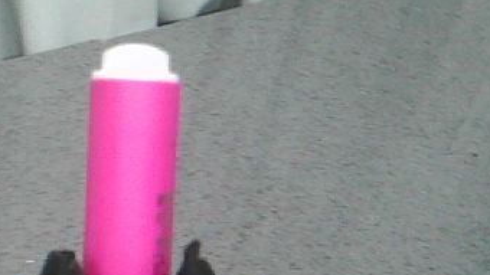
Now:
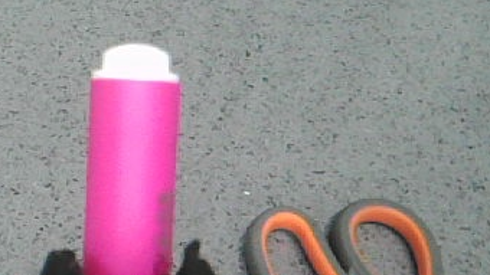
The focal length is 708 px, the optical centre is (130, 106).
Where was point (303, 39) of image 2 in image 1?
[302, 181]
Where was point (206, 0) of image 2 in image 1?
[227, 149]
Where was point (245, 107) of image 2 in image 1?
[259, 233]
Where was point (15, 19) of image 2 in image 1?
[82, 161]
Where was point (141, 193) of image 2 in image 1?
moved
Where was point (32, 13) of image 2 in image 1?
hidden
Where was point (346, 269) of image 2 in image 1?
out of view
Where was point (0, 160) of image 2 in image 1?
hidden
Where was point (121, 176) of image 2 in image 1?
moved
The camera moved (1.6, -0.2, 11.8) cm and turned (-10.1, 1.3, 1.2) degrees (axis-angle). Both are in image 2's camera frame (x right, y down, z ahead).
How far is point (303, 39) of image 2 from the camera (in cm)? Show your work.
Match in image 1: (302, 181)
Lens distortion: small
With the camera's turn undone = (302, 181) rotated by (10.1, -1.3, -1.2) degrees = (285, 52)
Parallax in x = 285 − 303 = -18 px
Pixels from centre = 285 − 130 = 155 px
Depth = (focal length × move right − pixels from centre × move ahead) ÷ parallax = (708 × 1.6 − 155 × 11.8) ÷ (-18) = (1132.8 − 1829) ÷ (-18) = -696.2 ÷ (-18) = 38.7 cm
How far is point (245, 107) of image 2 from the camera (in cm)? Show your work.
Match in image 1: (259, 233)
Lens distortion: small
With the camera's turn undone = (259, 233) rotated by (10.1, -1.3, -1.2) degrees = (242, 104)
Parallax in x = 242 − 245 = -3 px, too small to triangulate
Depth by eye ≈ 34.6 cm
